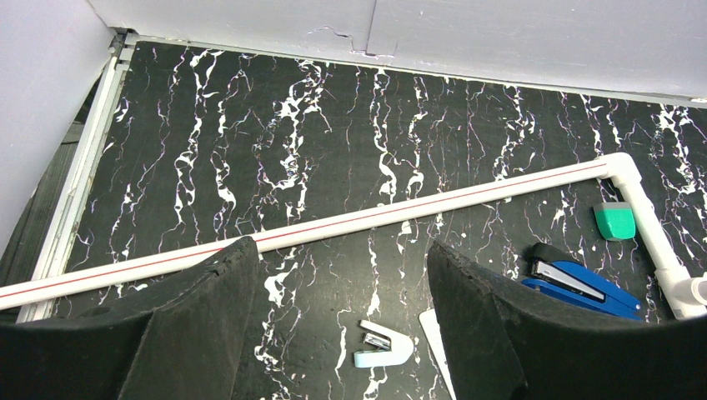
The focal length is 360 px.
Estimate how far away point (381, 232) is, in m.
0.481
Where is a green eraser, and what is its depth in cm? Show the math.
Pixel: (612, 212)
Edges: (611, 202), (620, 239)
Apparent size = sqrt((620 - 611)^2 + (239 - 202)^2) = 38 px
Physical size: about 5.1 cm
Depth = focal length * physical size / apparent size = 360 * 5.1 / 38 = 48.3 cm
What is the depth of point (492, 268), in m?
0.478
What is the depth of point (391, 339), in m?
0.415
